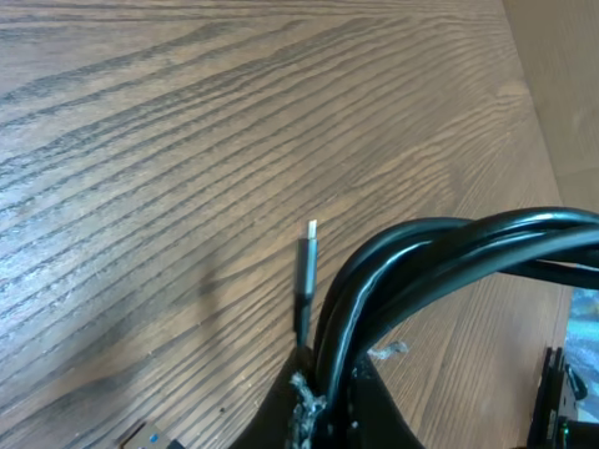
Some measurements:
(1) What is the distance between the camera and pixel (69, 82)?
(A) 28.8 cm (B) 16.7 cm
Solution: B
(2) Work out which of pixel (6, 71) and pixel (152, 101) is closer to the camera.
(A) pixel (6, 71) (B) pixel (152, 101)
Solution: A
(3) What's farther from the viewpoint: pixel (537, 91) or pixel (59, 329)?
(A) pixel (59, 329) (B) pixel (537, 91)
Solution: B
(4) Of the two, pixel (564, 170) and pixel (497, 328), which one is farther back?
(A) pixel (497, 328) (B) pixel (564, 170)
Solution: B
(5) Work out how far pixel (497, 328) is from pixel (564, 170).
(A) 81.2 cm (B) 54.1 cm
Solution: B
